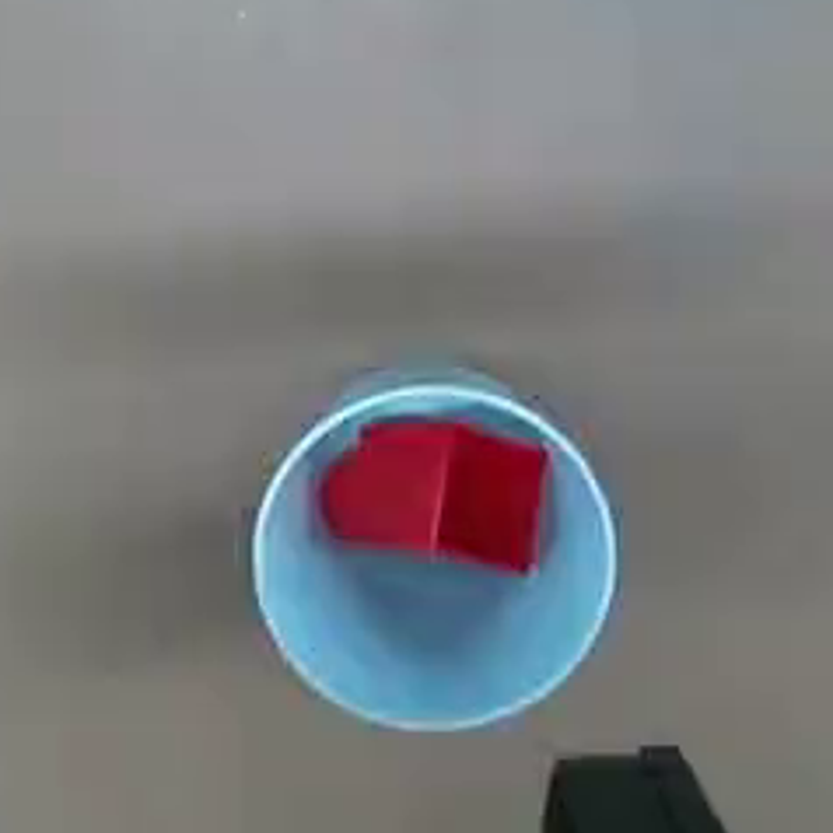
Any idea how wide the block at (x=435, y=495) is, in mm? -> Looks like 31 millimeters.
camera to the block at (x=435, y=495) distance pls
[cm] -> Roughly 31 centimeters.
